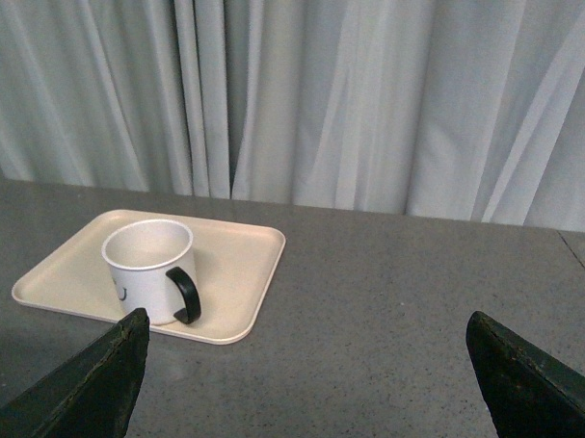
From the hand's current position, the mug at <151, 270> is to the left.
Distance from the fingertips to the plate at <243, 260>: 43.6 cm.
The mug at <151, 270> lies at roughly 38.1 cm from the camera.
